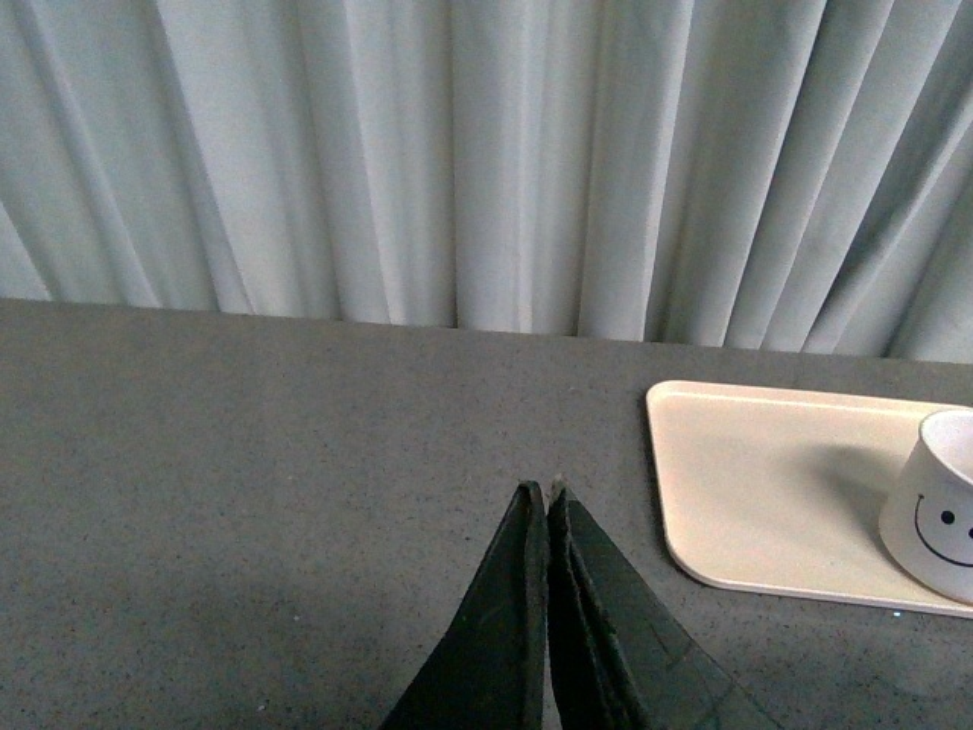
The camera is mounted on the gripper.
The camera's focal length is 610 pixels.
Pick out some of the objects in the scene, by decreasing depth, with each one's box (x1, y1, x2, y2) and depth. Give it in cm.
1. gray curtain: [0, 0, 973, 362], 51.1 cm
2. beige rectangular tray: [646, 382, 973, 617], 44.4 cm
3. white smiley face mug: [879, 411, 973, 602], 35.6 cm

